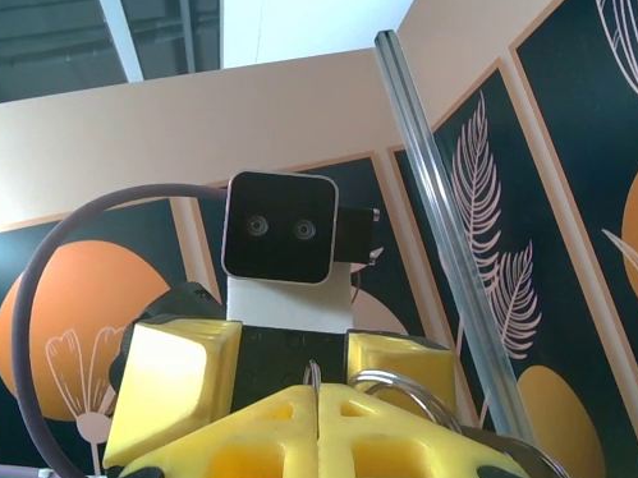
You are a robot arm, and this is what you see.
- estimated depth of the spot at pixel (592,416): 659 millimetres
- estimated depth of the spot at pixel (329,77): 887 millimetres
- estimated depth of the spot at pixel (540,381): 749 millimetres
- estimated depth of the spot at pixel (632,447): 604 millimetres
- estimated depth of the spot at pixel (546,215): 651 millimetres
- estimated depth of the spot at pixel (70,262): 749 millimetres
